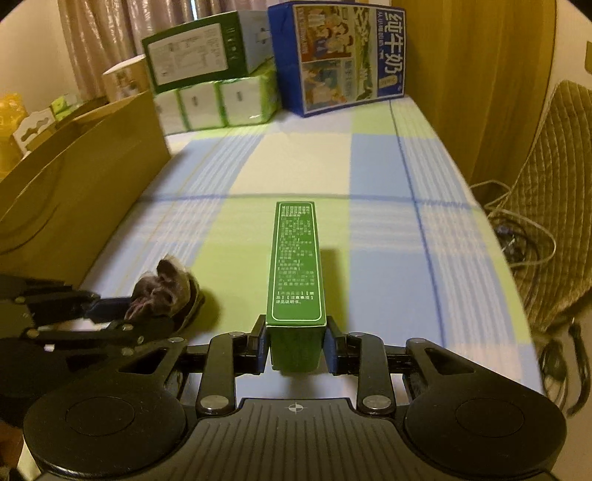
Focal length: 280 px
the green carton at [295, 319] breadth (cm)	3
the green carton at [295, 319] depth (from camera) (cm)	12
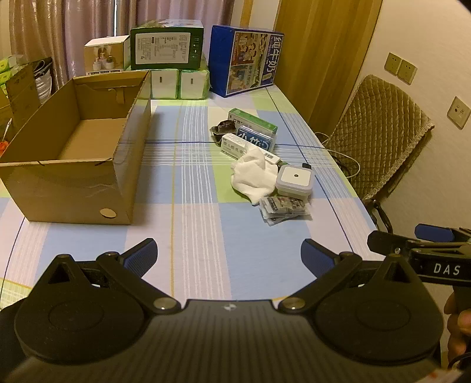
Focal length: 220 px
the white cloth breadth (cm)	8
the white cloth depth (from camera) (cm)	38
